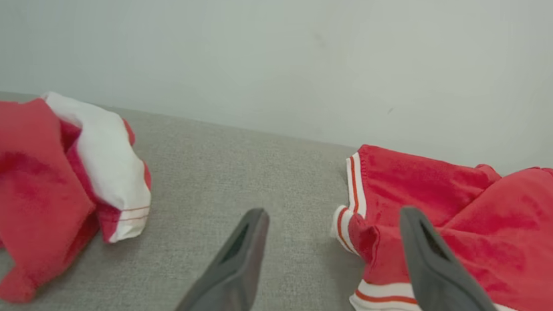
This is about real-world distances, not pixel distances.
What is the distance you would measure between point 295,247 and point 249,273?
141 millimetres

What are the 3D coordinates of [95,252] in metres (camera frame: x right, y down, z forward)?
(-0.100, 0.054, 0.191)

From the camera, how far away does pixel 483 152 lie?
25.38 inches

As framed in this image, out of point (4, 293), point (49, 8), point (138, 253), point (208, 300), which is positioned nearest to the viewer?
point (208, 300)

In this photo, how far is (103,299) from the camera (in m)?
0.17

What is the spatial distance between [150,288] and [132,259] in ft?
0.08

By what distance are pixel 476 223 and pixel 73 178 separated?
28.2cm

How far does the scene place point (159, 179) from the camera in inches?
10.23

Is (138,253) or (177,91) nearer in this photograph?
(138,253)

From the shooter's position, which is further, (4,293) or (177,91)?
(177,91)

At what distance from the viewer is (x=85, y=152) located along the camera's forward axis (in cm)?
18.7

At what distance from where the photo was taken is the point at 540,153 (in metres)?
0.65

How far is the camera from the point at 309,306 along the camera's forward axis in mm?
179

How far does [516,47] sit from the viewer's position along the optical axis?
1.785 ft

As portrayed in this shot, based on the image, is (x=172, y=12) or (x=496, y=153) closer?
(x=172, y=12)

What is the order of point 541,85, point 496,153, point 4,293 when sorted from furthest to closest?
point 496,153
point 541,85
point 4,293

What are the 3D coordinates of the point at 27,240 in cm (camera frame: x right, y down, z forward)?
(-10.6, 3.7, 15.0)

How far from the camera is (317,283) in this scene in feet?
0.64

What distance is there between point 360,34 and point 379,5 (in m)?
0.05

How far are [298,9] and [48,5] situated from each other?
34.0cm

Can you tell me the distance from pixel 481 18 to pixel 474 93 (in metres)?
0.13

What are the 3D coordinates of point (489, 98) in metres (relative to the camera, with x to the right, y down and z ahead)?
(0.408, -0.112, 0.588)

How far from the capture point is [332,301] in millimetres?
185
